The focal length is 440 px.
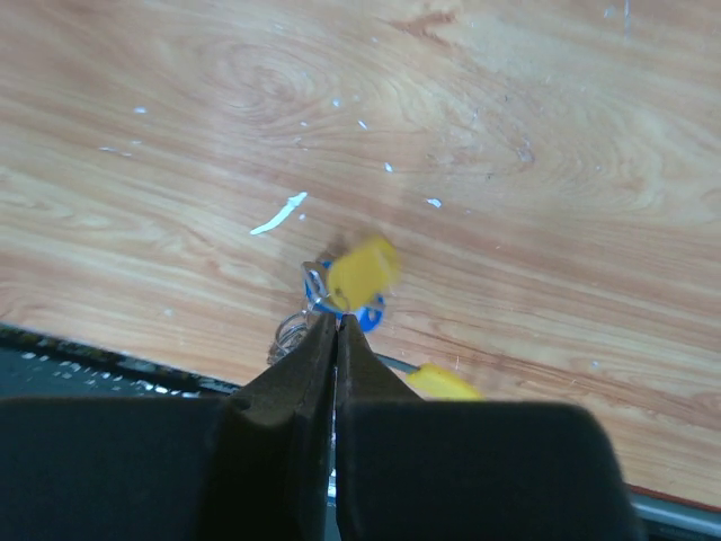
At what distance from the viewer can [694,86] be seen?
0.170 m

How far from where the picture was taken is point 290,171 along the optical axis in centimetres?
19.5

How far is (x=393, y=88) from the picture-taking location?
0.580ft

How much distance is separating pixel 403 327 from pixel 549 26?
0.147 m

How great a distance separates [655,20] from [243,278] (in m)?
0.203

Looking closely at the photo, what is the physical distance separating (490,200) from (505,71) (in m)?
0.053

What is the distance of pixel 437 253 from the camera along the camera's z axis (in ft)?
0.684

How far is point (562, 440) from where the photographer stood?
3.2 centimetres

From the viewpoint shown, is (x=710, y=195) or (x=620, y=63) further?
(x=710, y=195)

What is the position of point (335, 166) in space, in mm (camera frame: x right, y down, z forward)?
(-10, -44, 193)

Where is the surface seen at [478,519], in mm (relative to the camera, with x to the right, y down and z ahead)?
(8, 16, 28)

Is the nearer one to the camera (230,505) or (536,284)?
(230,505)

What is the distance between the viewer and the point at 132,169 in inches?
7.83

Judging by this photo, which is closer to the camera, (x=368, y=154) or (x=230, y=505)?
(x=230, y=505)

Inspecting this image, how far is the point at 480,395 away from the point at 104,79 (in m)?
0.240

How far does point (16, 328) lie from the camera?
248 mm

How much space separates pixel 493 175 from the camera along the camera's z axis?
7.49 inches

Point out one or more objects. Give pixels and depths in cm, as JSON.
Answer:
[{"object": "blurred yellow key", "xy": [363, 273], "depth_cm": 20.6}]
